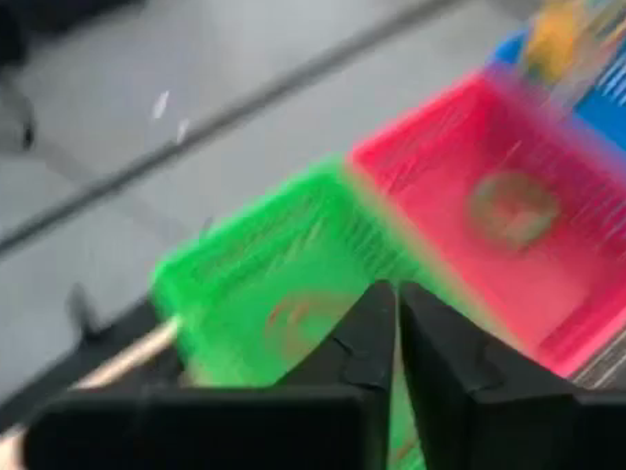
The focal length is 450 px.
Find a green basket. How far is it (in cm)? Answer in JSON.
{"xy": [260, 286], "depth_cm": 26.8}
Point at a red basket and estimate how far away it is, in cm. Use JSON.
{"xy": [564, 289], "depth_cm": 25.9}
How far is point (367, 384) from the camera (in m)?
0.06
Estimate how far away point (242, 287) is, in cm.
26.4
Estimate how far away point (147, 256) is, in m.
1.39
